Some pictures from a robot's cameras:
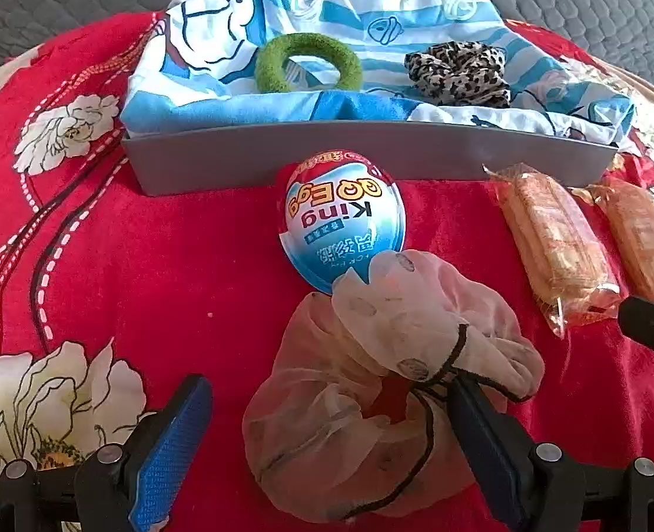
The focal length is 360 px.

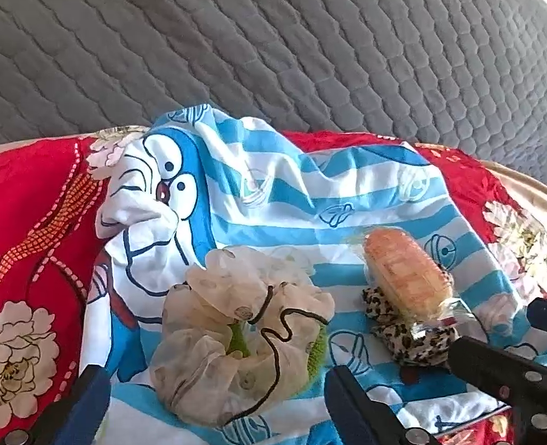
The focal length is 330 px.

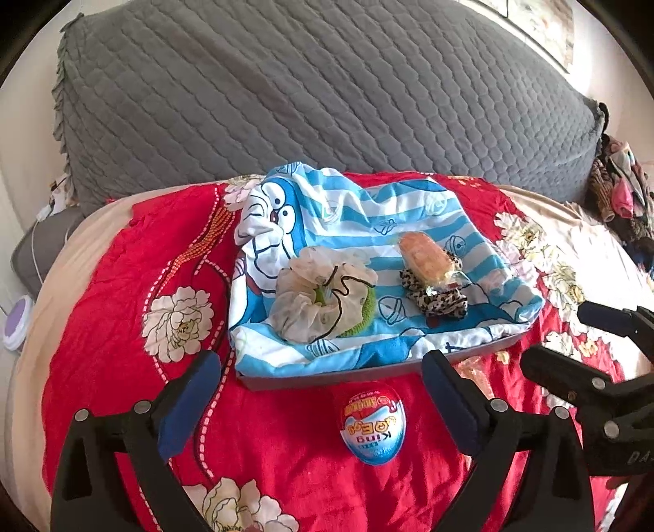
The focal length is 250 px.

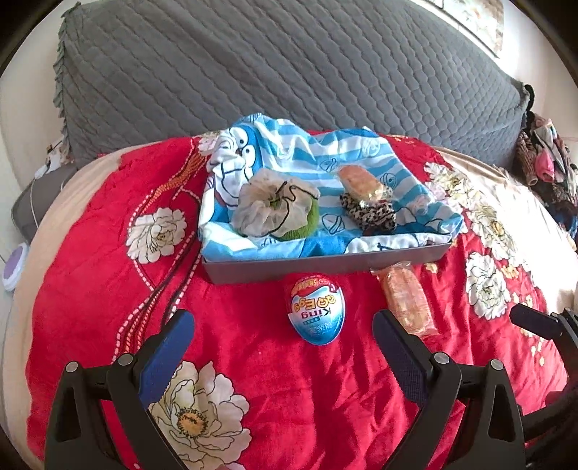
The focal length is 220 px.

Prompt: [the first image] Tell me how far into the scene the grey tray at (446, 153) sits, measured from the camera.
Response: 18 cm.

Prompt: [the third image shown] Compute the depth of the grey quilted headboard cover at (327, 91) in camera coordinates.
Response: 42 cm.

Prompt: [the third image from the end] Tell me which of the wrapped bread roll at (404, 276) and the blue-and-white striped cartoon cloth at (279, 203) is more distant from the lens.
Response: The blue-and-white striped cartoon cloth.

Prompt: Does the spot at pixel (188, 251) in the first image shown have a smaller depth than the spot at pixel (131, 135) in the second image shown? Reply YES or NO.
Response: YES.

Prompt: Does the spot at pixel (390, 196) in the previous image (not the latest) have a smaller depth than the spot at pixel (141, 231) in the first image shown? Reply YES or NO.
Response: NO.

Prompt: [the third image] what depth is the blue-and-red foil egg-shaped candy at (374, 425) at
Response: 16 cm.

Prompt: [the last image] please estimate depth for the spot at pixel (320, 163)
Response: 35 cm.

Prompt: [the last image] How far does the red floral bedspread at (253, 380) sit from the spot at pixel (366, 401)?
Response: 10 cm.

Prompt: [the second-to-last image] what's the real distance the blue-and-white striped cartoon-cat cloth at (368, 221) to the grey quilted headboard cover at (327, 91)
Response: 34 cm.

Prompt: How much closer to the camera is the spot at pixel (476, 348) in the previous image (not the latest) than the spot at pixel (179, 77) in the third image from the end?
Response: 24 cm.

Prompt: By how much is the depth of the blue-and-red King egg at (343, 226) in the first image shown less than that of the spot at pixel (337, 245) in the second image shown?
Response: 16 cm.

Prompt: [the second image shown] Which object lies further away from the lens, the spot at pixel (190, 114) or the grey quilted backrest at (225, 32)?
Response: The grey quilted backrest at (225, 32).

